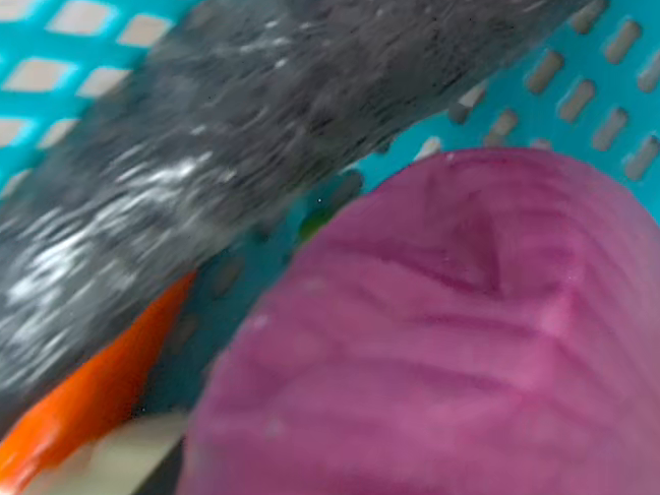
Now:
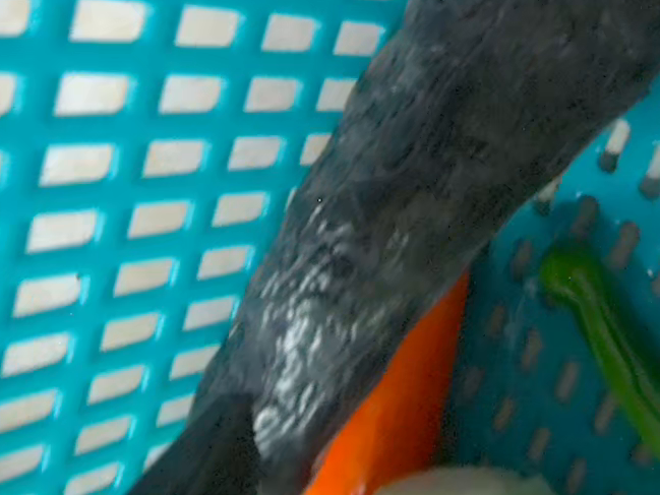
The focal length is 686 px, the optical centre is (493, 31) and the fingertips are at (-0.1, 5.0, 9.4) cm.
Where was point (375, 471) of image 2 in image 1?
[73, 424]
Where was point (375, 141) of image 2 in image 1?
[215, 97]
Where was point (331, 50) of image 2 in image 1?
out of view
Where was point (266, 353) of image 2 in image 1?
[11, 298]
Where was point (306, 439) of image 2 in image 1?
[32, 390]
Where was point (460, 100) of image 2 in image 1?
[321, 77]
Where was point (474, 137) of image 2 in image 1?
[322, 113]
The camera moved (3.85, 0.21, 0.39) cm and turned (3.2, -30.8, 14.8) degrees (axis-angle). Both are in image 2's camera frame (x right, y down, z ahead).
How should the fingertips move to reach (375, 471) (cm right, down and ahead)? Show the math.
Match in image 1: (73, 424)
Lens distortion: small
Corrected for the turn = (73, 424) rotated by (-3.2, 30.8, -14.8) degrees = (579, 467)
Disparity in x = 579 - 375 = 204 px
Pixels from centre = 579 - 493 = 86 px
Depth = (focal length · move right - pixels from centre · move ahead) / disparity = (686 · 3.85 - 86 · 0.39) / 204 = (2641.1 - 33.54) / 204 = 2607.56 / 204 = 12.8 cm
Right of the camera ≈ -2.2 cm
Down from the camera ≈ 7.7 cm
From the fingertips = (right, down, depth) - fingertips = (-2.2, 7.7, 12.8) - (-0.1, 5.0, 9.4) = (-2.1, 2.7, 3.4) cm
Between the fingers? no
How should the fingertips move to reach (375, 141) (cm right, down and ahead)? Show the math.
Match in image 1: (215, 97)
Lens distortion: small
Corrected for the turn = (215, 97) rotated by (-3.2, 30.8, -14.8) degrees = (624, 150)
Disparity in x = 624 - 375 = 249 px
Pixels from centre = 624 - 493 = 131 px
Depth = (focal length · move right - pixels from centre · move ahead) / disparity = (686 · 3.85 - 131 · 0.39) / 249 = (2641.1 - 51.09) / 249 = 2590.01 / 249 = 10.4 cm
Right of the camera = (x - centre x) · depth / focal length = (375 - 493) · 10.4 / 686 = -1.8 cm
Down from the camera = (y - centre y) · depth / focal length = (141 - 31) · 10.4 / 686 = 1.7 cm
From the fingertips = (right, down, depth) - fingertips = (-1.8, 1.7, 10.4) - (-0.1, 5.0, 9.4) = (-1.7, -3.3, 1.0) cm
Between the fingers? no
